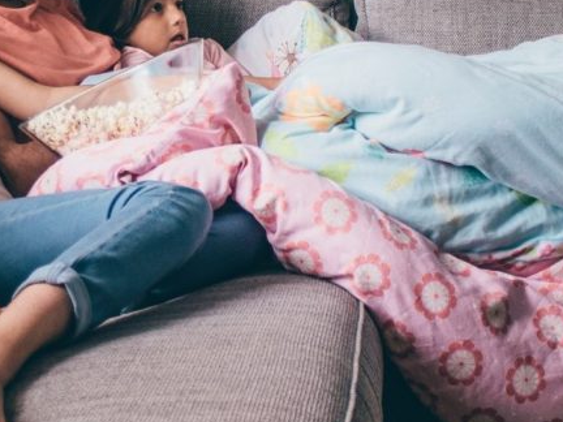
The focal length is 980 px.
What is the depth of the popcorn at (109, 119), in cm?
155.7
